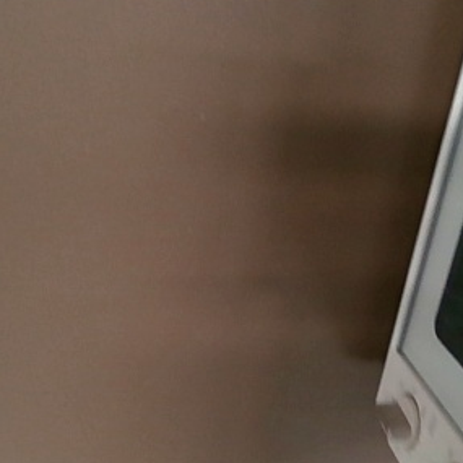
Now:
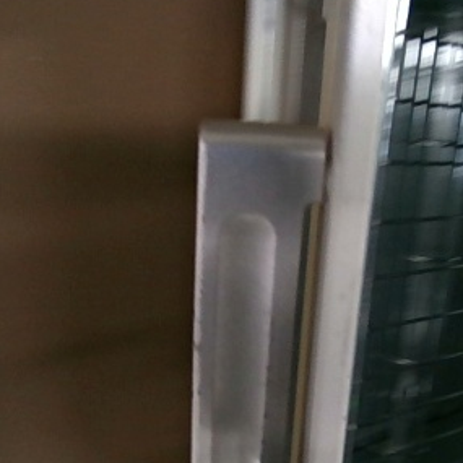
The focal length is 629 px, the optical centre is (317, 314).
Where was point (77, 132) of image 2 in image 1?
[349, 28]
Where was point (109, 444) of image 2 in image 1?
[319, 262]
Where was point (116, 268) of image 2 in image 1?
[353, 132]
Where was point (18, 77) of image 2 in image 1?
out of view
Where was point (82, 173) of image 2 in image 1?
[346, 57]
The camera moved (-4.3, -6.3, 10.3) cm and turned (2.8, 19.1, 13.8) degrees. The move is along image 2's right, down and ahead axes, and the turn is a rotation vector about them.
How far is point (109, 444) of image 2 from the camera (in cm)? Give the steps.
Same point in image 1: (319, 262)
Lens distortion: small
Corrected for the turn = (319, 262) rotated by (-2.8, -19.1, -13.8) degrees = (94, 318)
Disparity in y = 318 - 444 = -126 px
Pixels from centre = 318 - 314 = 4 px
Depth = (focal length * move down - pixels from centre * move ahead) / disparity = (629 * (-6.3) - 4 * 10.3) / (-126) = (-3962.7 - 41.2) / (-126) = -4003.9 / (-126) = 31.8 cm
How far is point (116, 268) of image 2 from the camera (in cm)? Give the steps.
Same point in image 1: (353, 132)
Lens distortion: small
Corrected for the turn = (353, 132) rotated by (-2.8, -19.1, -13.8) degrees = (98, 179)
Disparity in y = 179 - 268 = -89 px
Pixels from centre = 179 - 314 = -135 px
Depth = (focal length * move down - pixels from centre * move ahead) / disparity = (629 * (-6.3) - (-135) * 10.3) / (-89) = (-3962.7 - (-1390.5)) / (-89) = -2572.2 / (-89) = 28.9 cm
